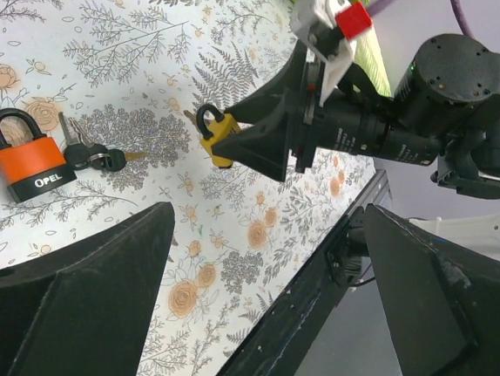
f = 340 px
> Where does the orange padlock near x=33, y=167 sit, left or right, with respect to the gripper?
left
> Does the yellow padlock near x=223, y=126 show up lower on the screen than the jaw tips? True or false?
false
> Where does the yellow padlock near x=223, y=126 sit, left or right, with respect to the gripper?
left
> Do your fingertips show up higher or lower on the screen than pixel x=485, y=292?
higher
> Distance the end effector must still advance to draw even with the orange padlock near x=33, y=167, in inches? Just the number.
3.5
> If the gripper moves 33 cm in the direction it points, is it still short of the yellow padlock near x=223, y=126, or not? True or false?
false
